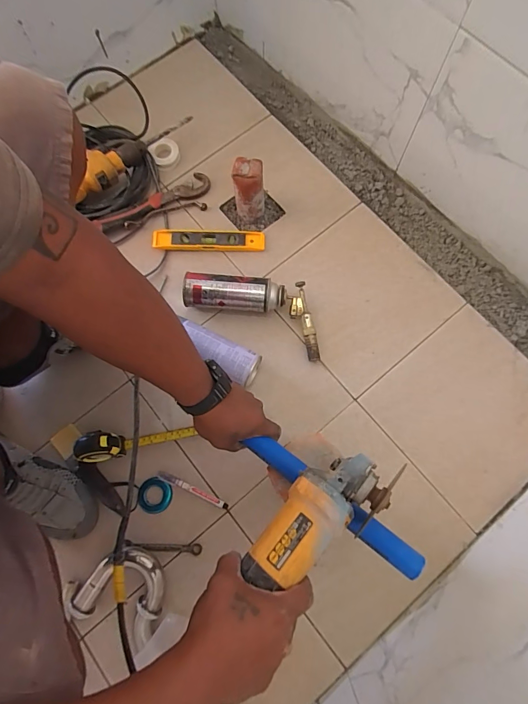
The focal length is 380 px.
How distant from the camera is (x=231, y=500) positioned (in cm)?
66.7

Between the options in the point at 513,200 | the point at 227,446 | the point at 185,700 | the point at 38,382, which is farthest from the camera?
the point at 38,382

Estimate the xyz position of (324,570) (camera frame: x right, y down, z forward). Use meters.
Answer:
(0.101, 0.365, 0.635)

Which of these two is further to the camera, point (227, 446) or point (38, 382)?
point (38, 382)

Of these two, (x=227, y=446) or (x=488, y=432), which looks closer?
(x=227, y=446)

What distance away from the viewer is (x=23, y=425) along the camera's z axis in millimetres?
710

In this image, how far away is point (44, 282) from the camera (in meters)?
0.297

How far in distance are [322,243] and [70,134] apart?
0.499 metres

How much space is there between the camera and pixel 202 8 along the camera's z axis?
35.63 inches

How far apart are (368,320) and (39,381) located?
642 mm

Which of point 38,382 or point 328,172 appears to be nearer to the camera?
point 38,382

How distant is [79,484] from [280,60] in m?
0.982

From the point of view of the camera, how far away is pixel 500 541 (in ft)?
1.954

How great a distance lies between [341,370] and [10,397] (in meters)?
0.624

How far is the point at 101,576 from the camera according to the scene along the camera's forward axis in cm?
61.1

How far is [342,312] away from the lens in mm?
755

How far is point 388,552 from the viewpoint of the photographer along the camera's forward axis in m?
0.465

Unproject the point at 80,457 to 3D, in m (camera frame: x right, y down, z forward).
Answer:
(-0.303, 0.174, 0.628)

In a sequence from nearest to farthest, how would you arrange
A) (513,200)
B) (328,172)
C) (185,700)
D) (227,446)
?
(185,700) < (227,446) < (513,200) < (328,172)

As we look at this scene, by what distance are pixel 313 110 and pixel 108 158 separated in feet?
1.550

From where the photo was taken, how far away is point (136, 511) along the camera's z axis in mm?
663

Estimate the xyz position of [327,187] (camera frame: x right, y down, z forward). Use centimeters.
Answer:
(13.9, -36.1, 83.7)

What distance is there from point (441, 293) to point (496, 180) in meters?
0.210
